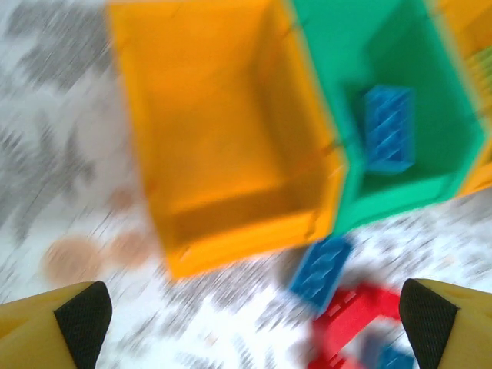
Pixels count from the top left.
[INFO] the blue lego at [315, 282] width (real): 33 mm.
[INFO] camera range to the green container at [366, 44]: 297 mm.
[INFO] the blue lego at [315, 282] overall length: 55 mm.
